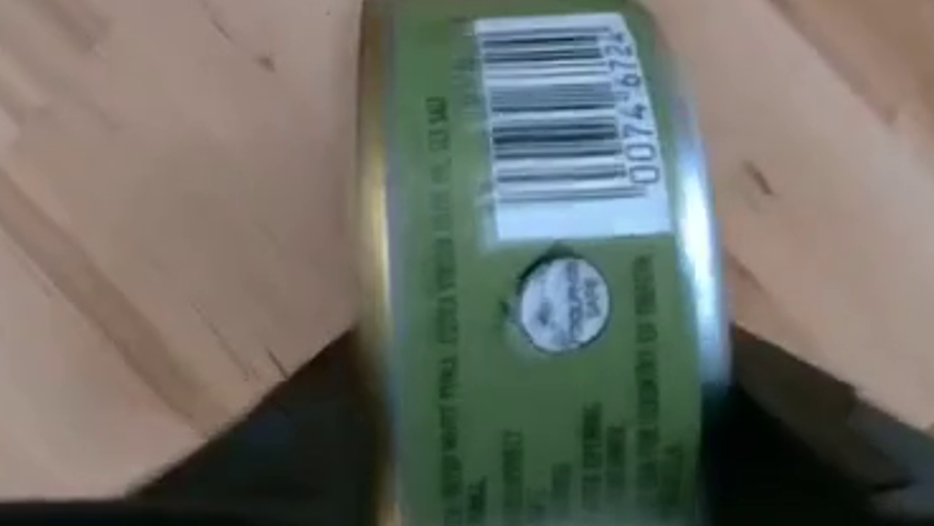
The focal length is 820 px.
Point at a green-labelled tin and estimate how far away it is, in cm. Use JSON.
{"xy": [541, 367], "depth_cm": 7.6}
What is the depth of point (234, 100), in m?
0.163
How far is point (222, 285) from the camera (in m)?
0.169
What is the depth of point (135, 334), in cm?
17.3
